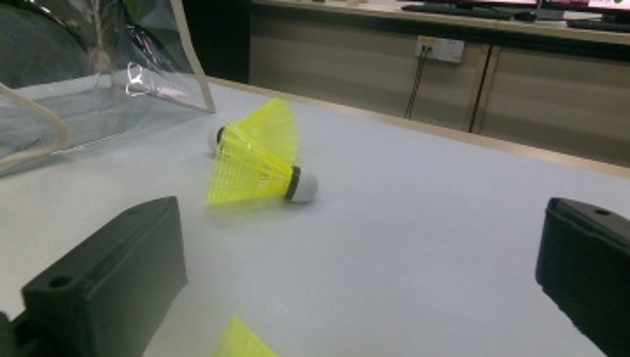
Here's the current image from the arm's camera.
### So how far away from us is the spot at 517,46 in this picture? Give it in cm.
132.7 cm

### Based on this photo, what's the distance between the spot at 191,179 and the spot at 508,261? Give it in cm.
24.9 cm

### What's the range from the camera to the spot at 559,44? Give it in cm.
127.7 cm

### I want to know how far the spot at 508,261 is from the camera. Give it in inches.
9.5 in

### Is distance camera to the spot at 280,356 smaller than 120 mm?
no

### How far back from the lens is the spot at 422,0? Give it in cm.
168.6 cm

